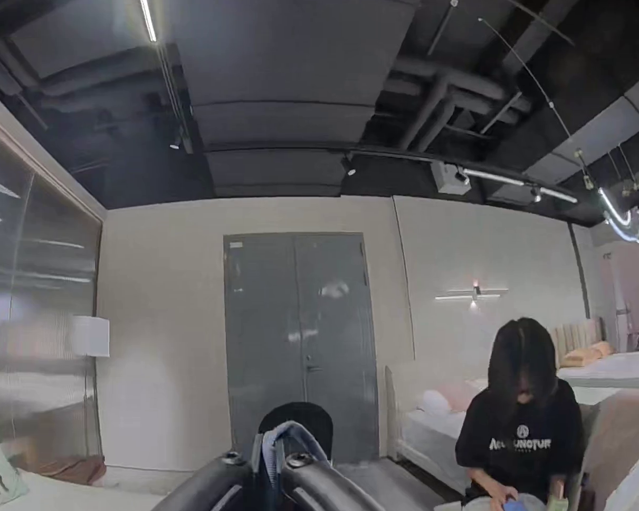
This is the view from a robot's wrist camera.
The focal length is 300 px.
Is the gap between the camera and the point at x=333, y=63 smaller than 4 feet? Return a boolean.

False

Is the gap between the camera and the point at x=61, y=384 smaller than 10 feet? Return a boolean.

True

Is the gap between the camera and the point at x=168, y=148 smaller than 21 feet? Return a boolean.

True

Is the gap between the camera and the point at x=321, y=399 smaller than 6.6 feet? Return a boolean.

False

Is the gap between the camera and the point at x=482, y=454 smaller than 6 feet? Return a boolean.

True

